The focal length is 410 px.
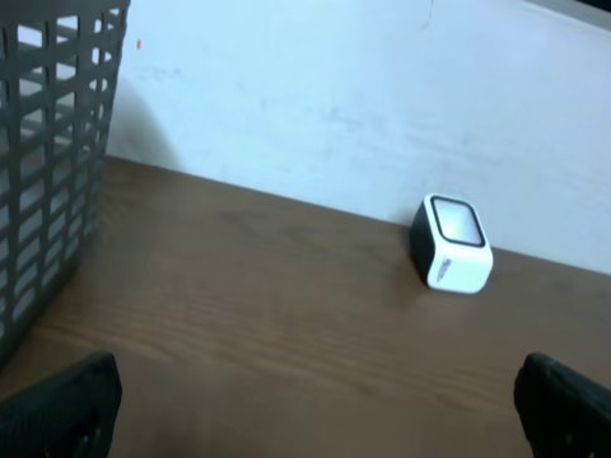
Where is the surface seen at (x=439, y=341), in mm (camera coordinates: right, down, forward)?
(151, 127, 459)

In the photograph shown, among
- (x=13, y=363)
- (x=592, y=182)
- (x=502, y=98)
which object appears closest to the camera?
(x=13, y=363)

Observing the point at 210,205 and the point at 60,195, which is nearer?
the point at 60,195

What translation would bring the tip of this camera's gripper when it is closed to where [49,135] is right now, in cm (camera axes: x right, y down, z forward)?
(-15.4, -8.9, 15.3)

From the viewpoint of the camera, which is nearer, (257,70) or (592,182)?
(257,70)

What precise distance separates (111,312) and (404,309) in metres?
0.317

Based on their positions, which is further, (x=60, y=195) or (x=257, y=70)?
(x=257, y=70)

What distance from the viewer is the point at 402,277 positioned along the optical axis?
55.3cm

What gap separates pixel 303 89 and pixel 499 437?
474 mm

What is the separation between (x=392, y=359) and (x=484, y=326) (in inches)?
6.37

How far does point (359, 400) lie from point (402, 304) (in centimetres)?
16.6

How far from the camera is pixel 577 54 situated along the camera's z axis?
1.804 ft

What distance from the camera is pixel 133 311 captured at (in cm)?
38.5

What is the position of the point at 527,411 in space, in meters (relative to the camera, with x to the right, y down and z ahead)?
(0.049, 0.040, 0.089)

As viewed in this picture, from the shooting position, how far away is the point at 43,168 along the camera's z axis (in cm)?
25.5

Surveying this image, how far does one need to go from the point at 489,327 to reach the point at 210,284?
34.2cm

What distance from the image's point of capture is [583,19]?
1.735ft

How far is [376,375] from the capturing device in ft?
1.289

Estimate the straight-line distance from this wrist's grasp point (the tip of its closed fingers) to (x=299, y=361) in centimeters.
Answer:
30.3

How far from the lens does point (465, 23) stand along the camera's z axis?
1.750ft

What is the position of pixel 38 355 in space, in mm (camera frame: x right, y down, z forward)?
(-206, 98, 323)

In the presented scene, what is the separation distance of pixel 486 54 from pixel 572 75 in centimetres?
13.0

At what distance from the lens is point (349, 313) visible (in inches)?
18.21

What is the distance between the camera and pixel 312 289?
482mm

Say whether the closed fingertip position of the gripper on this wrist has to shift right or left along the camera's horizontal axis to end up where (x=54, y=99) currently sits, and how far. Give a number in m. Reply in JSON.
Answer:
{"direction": "left", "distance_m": 0.149}

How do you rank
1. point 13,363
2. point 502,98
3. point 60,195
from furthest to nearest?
point 502,98 → point 13,363 → point 60,195

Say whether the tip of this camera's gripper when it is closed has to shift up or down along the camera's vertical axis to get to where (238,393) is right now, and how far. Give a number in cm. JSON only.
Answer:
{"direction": "down", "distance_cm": 10.1}
